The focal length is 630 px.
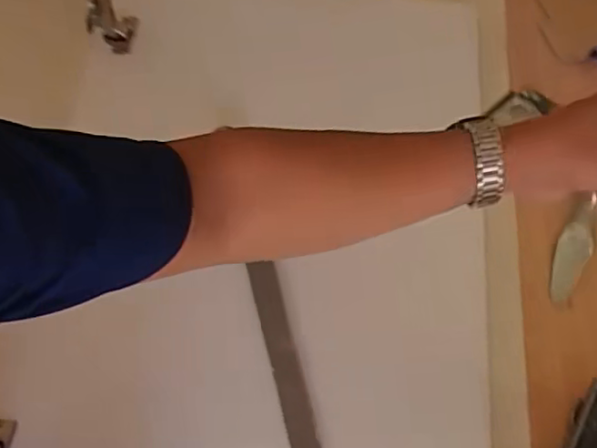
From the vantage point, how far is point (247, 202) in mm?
386

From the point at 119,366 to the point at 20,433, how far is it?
0.349 feet

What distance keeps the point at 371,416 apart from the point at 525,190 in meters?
0.24

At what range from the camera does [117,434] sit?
1.844 feet

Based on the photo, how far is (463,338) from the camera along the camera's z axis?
1.761 ft

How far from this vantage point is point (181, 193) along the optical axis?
0.36 metres

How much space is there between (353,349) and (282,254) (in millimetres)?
177

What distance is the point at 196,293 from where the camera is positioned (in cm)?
54.7

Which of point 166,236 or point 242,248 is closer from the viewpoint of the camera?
point 166,236

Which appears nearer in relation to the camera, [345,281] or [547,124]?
[547,124]

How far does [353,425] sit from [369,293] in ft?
0.40

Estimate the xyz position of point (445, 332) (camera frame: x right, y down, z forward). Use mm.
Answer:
(126, 93, 539)

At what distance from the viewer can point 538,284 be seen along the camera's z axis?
2.270ft

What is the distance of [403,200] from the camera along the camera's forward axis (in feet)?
1.41

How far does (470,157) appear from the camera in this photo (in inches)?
17.10

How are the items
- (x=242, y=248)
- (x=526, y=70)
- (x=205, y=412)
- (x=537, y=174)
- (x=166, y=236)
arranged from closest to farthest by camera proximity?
(x=166, y=236), (x=242, y=248), (x=537, y=174), (x=205, y=412), (x=526, y=70)

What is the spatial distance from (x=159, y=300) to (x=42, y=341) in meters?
0.12

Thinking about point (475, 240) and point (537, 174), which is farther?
point (475, 240)

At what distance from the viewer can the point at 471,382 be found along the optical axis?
541 millimetres

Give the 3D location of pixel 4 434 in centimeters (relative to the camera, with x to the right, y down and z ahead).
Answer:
(-26.4, 18.9, 54.9)

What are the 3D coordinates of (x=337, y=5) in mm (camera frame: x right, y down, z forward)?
(48, -273, 791)

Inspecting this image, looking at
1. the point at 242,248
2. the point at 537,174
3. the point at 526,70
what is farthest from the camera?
the point at 526,70

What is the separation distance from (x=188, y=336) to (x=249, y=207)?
0.22 m
